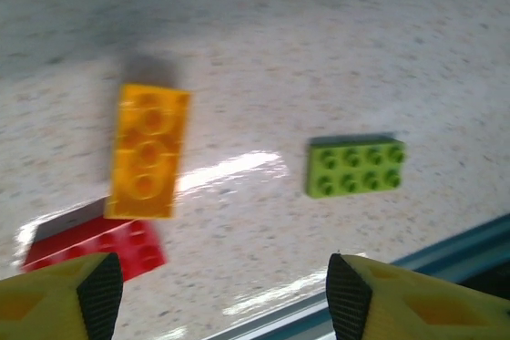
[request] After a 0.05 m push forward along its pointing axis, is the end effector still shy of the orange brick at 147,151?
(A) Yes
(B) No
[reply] (A)
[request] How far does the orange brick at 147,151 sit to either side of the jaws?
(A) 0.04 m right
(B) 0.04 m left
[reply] (B)
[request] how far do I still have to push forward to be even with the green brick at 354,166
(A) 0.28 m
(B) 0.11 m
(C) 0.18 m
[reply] (B)
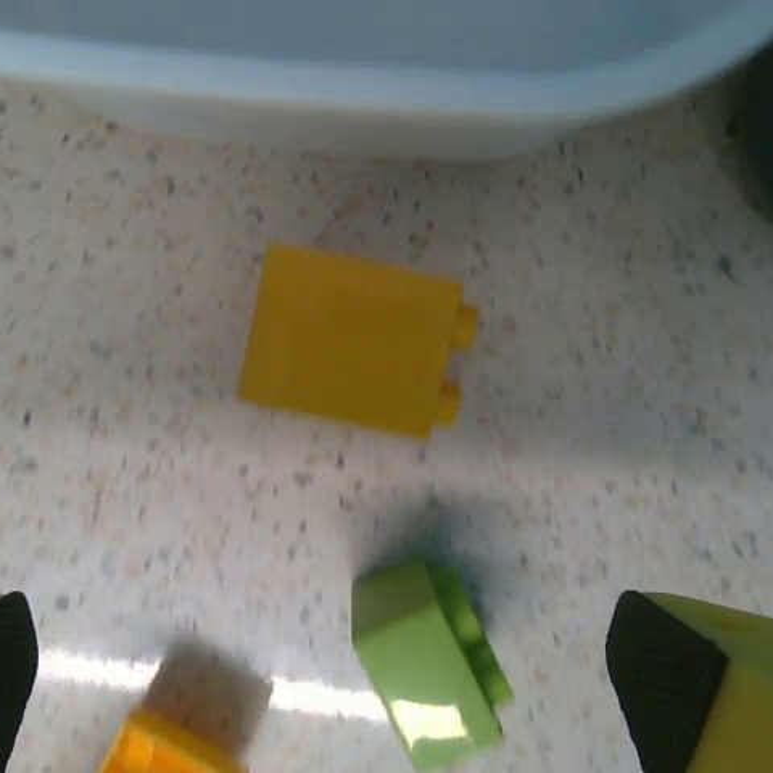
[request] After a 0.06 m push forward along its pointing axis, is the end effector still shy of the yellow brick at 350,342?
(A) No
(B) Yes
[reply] (A)
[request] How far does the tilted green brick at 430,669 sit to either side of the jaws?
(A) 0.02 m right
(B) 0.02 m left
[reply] (A)
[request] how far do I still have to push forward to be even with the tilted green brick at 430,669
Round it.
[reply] 0.02 m
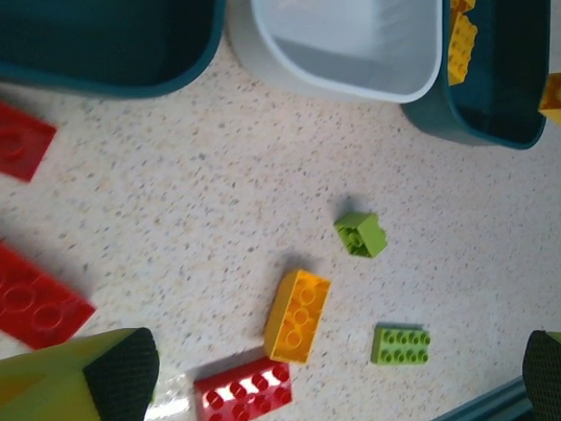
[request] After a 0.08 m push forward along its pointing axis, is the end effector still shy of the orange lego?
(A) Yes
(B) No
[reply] (A)
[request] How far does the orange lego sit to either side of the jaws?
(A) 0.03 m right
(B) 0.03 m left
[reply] (B)
